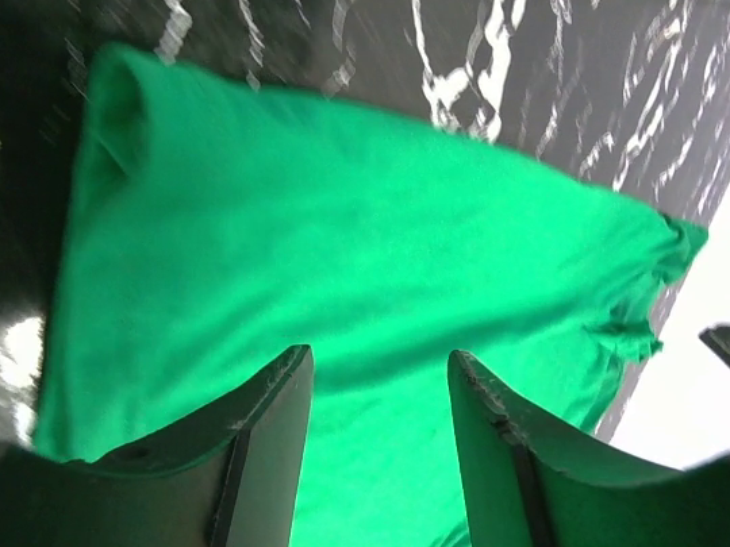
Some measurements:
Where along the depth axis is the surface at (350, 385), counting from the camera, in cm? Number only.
24.2
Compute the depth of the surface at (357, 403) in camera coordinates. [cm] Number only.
25.2
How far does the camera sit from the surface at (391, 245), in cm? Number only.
22.1
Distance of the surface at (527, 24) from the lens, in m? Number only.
0.226
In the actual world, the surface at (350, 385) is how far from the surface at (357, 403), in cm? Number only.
1.5
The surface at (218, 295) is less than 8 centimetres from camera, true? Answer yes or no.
no
